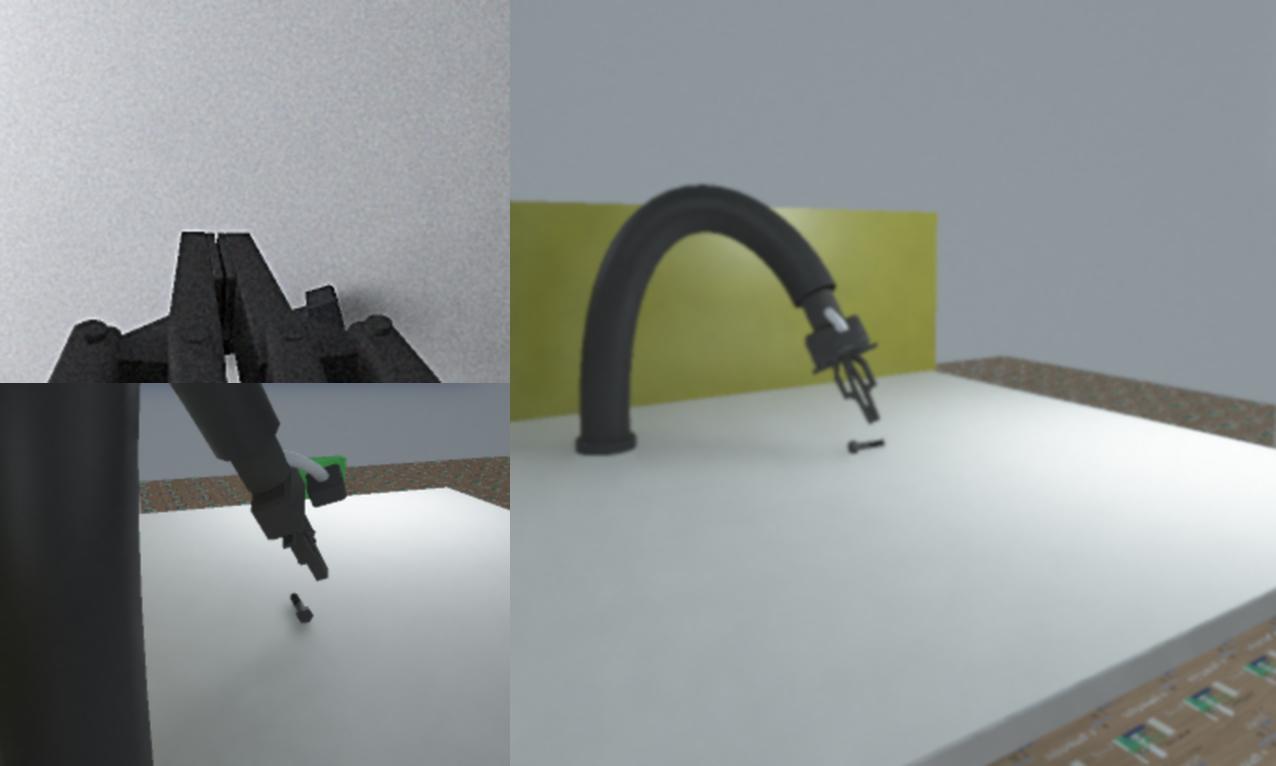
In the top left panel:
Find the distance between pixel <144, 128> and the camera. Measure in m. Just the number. 0.184
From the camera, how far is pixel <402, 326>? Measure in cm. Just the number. 14.9
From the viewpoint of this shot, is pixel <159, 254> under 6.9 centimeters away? No
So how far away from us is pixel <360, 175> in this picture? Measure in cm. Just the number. 16.2
